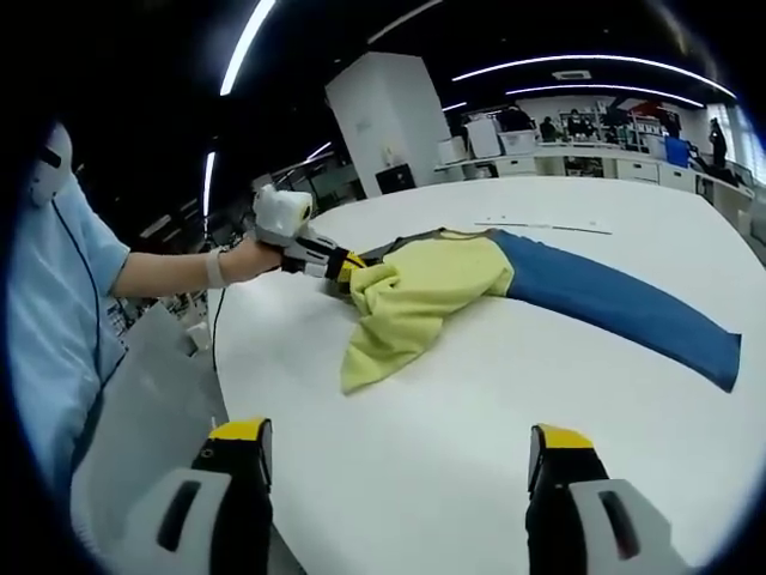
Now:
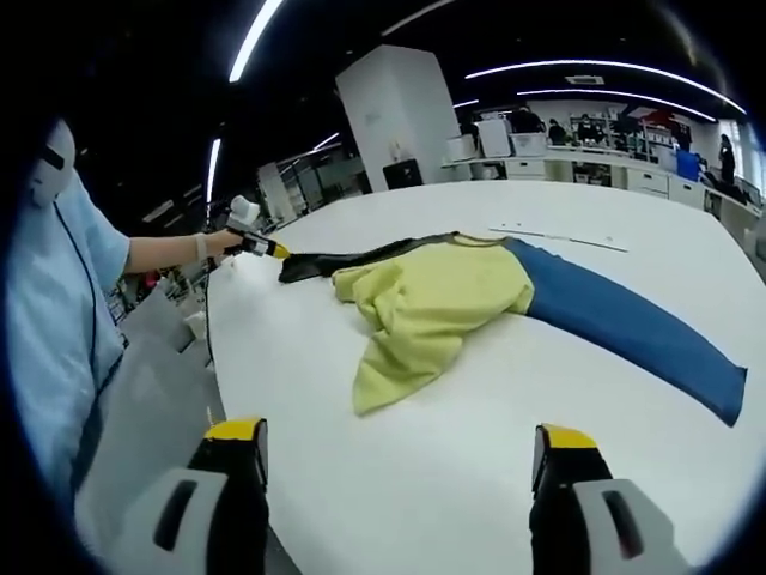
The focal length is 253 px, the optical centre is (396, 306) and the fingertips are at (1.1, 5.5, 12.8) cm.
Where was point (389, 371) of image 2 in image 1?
[373, 352]
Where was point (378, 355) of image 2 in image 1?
[364, 337]
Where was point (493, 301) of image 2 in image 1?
[472, 283]
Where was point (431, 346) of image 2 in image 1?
[411, 325]
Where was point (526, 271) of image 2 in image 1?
[507, 257]
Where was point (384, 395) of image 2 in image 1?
[369, 374]
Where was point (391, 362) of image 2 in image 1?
[375, 343]
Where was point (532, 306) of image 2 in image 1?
[511, 287]
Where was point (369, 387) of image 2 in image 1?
[355, 367]
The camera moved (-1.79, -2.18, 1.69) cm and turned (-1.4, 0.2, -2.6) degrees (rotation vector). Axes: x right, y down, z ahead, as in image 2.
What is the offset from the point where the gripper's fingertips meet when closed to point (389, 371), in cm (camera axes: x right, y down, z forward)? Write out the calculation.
In image 1: (373, 352)
Lens distortion: too large to triangulate
Depth ≈ 22.8 cm
Right of the camera = (x − centre x) × depth / focal length = (389 − 396) × 22.8 / 253 = -0.6 cm
Down from the camera = (y − centre y) × depth / focal length = (371 − 306) × 22.8 / 253 = 5.9 cm
From the fingertips = (right, down, depth) − fingertips = (-0.6, 5.9, 22.8) − (1.1, 5.5, 12.8) = (-1.7, 0.4, 10.0) cm
Would the fingertips close on that exact spot? no
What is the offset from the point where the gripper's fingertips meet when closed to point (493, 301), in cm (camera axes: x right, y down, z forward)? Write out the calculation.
In image 1: (472, 283)
Lens distortion: too large to triangulate
Depth ≈ 25.0 cm
Right of the camera ≈ 10.2 cm
Down from the camera ≈ -0.6 cm
From the fingertips = (right, down, depth) − fingertips = (10.2, -0.6, 25.0) − (1.1, 5.5, 12.8) = (9.1, -6.1, 12.2) cm
Would the fingertips close on that exact spot? no
